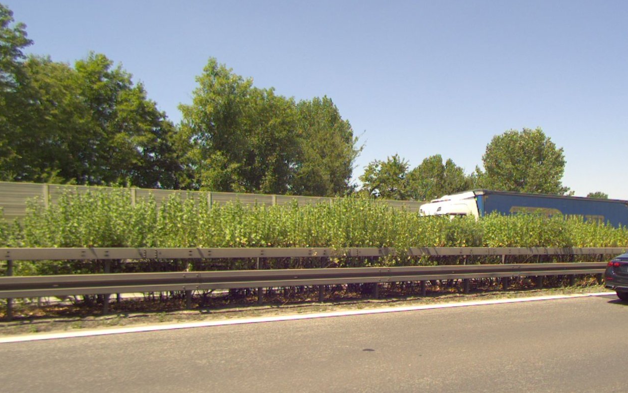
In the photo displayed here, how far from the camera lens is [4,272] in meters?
8.01

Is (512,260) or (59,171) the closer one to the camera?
(512,260)

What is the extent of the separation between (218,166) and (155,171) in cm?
693

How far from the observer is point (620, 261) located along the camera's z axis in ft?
28.4

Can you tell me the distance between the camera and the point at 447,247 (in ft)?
37.9

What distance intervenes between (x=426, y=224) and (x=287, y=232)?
3.39 m

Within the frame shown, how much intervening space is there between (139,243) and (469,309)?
20.1 feet

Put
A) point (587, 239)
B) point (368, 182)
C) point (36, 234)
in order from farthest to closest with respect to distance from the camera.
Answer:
point (368, 182)
point (587, 239)
point (36, 234)

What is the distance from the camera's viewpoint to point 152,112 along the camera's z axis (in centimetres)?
3854

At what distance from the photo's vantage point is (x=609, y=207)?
103 ft

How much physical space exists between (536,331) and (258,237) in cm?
564

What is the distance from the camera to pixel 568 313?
28.0 feet

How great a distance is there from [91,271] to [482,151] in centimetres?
5260

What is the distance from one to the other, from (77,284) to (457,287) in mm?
8231

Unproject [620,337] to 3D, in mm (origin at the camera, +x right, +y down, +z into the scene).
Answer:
(4390, 1930, 6584)

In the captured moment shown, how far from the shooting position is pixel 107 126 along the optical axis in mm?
36584

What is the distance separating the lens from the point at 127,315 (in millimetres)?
8287

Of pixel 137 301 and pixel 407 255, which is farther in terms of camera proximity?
pixel 407 255

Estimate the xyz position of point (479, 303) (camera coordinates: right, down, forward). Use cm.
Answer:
(343, 212, 984)

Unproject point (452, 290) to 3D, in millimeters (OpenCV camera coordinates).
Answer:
(3304, 2149, 11394)

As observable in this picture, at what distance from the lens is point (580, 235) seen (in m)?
14.0

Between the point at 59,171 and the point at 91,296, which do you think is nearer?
the point at 91,296

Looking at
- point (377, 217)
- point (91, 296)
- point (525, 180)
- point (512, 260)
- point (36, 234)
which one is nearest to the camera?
point (36, 234)
